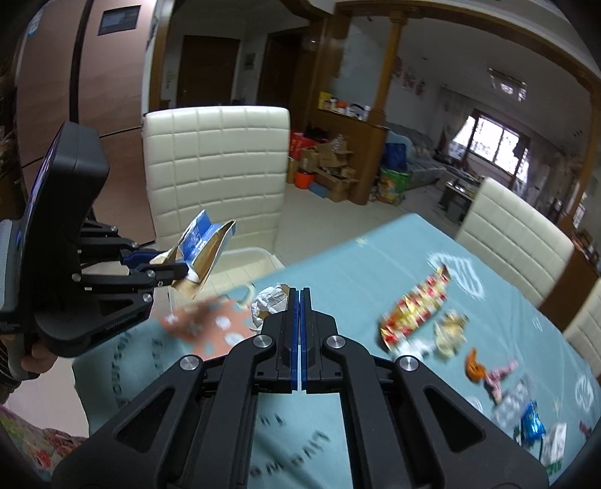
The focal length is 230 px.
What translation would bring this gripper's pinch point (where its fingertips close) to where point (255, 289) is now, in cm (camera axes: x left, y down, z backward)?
(6.2, 2.9, -18.1)

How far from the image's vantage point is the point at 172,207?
509 mm

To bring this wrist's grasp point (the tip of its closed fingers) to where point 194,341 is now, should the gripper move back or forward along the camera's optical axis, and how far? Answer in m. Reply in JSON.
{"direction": "forward", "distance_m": 0.096}

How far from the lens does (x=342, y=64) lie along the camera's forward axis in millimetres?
2133

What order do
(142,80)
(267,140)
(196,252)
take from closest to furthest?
1. (196,252)
2. (267,140)
3. (142,80)

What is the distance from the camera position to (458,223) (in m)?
2.596

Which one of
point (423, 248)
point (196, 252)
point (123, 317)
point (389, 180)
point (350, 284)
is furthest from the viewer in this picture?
point (389, 180)

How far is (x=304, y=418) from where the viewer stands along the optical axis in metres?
0.179

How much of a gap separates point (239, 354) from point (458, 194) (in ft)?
11.134

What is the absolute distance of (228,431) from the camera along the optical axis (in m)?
0.042

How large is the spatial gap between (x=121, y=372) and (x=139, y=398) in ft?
0.692

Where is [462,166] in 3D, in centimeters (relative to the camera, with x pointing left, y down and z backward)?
(-395.6, -183.2, -440.5)

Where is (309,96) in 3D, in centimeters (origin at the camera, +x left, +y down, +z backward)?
(-10.7, -163.7, -226.4)

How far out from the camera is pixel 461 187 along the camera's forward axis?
2.776 m

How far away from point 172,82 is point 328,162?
119.30 inches

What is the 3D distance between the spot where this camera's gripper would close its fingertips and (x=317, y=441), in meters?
0.158

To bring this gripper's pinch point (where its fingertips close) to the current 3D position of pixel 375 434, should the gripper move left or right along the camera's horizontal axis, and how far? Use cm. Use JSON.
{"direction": "right", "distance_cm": 1.8}

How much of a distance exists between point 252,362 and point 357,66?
9.752ft

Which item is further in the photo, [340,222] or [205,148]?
[340,222]

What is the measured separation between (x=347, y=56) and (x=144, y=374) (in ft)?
10.106

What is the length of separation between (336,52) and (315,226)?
6.815 feet

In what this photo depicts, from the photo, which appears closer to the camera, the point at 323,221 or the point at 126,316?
the point at 126,316

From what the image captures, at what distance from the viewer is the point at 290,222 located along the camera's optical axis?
188.5 centimetres

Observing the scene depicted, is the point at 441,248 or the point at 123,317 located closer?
the point at 123,317

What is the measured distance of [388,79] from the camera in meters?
1.712

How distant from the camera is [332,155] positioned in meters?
2.170

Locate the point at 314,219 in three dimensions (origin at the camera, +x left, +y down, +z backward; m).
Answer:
(-0.126, -0.186, -1.984)
